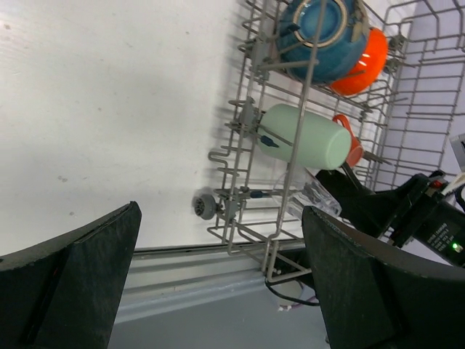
Say the orange-red bowl seen at column 367, row 69 is blown leftward. Does it drift toward the middle or the edge of the image?
Answer:
The middle
Looking at a transparency of this image from its reverse side, is the orange-red bowl seen at column 367, row 69 to the right or left?
Answer:
Left
